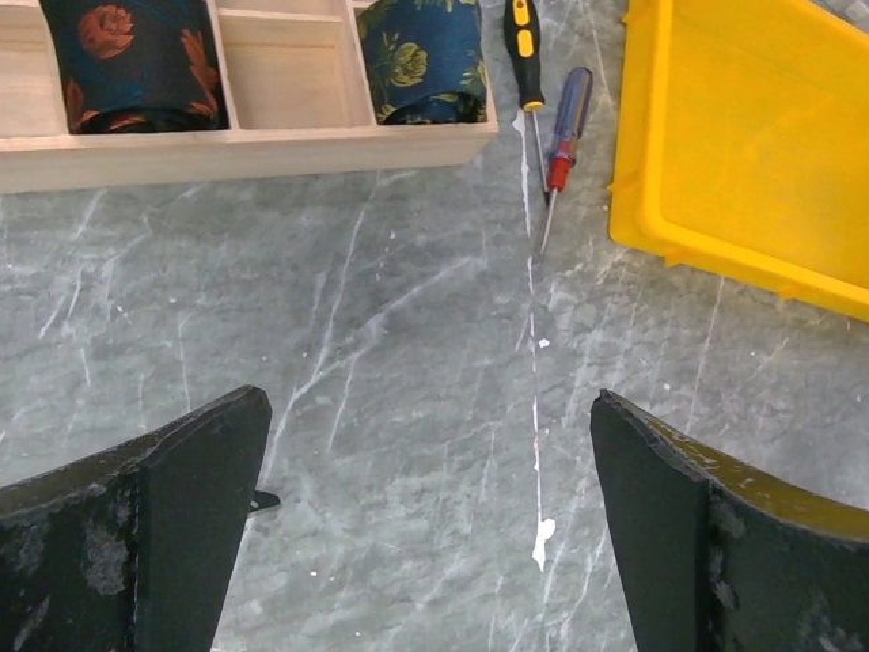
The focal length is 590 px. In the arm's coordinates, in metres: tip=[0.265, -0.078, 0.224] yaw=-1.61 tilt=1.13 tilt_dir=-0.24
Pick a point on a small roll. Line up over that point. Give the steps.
Small roll: at (417, 33)
Spot straight below the gripper: (298, 425)
Error right in the picture ≈ 0.034 m
Error up in the picture ≈ 0.202 m
Picture right, in the arm's axes = (cos(yaw), sin(yaw)) = (cos(-1.61), sin(-1.61)) = (-0.039, -0.999)
Picture up, in the arm's axes = (-sin(yaw), cos(yaw)) = (0.999, -0.039)
Move = error right × picture right + error up × picture up = 0.034 × (-0.039, -0.999) + 0.202 × (0.999, -0.039) = (0.200, -0.042) m
Target = tip + move = (0.265, -0.078) + (0.200, -0.042) = (0.465, -0.120) m
Distance to move = √(0.200² + (-0.042)²) = 0.204 m
Lined up already (within 0.02 m)? 0.204 ≥ 0.02, so no
